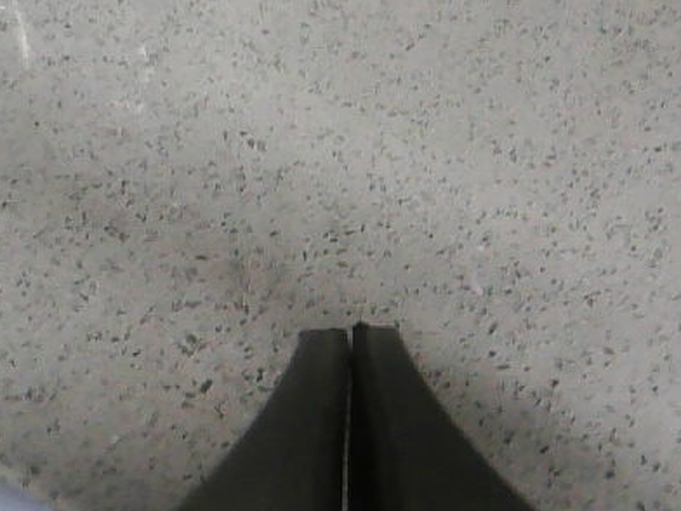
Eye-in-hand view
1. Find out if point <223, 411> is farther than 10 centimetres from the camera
yes
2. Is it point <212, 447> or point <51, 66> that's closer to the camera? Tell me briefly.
It looks like point <212, 447> is nearer.
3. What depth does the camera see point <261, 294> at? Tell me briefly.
Around 23.7 centimetres.
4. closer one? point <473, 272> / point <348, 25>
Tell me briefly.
point <473, 272>
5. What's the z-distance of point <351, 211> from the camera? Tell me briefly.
Depth: 25.3 centimetres.
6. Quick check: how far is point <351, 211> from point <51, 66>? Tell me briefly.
Roughly 10.9 centimetres.
